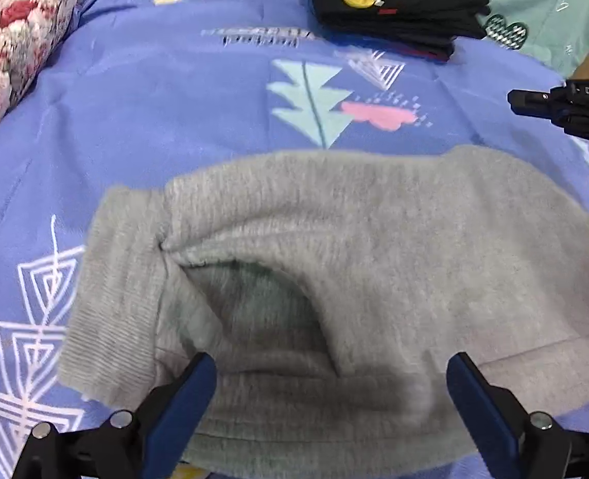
the point at x=276, y=124 distance from lens - 28.0 cm
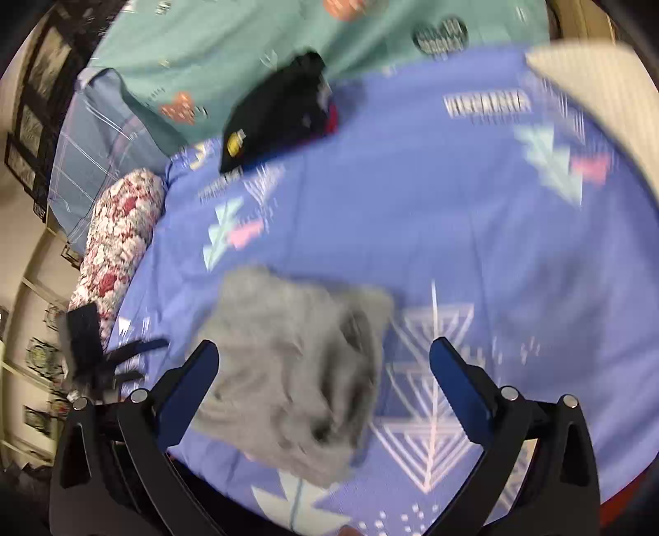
the point at x=372, y=339 distance from lens - 21.2 cm
